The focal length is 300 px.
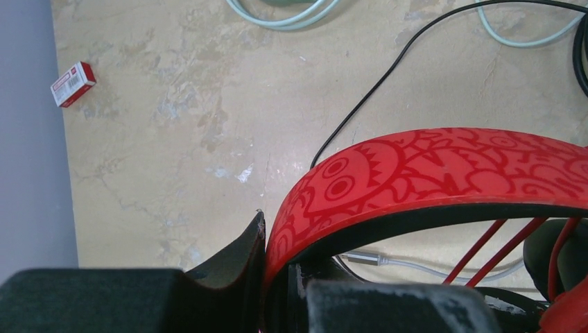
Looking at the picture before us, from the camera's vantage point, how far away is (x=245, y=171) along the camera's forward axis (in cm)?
38.3

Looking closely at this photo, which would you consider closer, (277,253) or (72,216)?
(277,253)

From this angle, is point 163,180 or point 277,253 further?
point 163,180

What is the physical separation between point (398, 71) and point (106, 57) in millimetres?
434

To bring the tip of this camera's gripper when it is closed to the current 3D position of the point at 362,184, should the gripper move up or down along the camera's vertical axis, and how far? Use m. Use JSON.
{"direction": "up", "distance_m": 0.021}

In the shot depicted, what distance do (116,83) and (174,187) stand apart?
0.19 m

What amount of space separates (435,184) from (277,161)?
0.30 meters

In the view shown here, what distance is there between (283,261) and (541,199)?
66 mm

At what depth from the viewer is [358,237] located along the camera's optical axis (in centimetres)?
8.5

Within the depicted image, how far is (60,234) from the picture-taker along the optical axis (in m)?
0.50

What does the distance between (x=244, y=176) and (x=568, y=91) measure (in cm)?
34.9

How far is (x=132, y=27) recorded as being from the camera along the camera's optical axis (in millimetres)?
440

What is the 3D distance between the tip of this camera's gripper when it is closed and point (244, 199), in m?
0.24

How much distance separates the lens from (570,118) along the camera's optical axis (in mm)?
275

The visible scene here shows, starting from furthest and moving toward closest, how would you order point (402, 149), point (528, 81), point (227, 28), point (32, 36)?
point (32, 36) → point (227, 28) → point (528, 81) → point (402, 149)

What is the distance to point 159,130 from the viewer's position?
42.7cm

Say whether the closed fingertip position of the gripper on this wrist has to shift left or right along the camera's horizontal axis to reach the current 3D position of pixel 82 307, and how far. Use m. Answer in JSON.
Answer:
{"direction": "left", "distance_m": 0.016}

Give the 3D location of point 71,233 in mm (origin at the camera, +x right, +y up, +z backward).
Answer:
(-385, -109, -501)

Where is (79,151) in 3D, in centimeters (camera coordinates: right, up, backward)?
(-35.8, 2.9, -48.2)

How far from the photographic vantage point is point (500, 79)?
0.958 feet

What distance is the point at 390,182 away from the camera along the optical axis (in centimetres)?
7.9

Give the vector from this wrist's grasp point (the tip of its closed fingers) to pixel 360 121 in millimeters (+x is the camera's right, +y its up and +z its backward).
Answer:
(77, 79, -188)

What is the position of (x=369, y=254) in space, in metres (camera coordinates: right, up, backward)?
(0.079, -0.094, -0.328)

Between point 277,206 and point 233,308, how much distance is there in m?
0.31

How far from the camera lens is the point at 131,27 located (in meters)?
0.44

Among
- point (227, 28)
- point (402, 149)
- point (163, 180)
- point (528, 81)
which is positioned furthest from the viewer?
point (163, 180)

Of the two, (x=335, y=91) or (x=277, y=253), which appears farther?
(x=335, y=91)
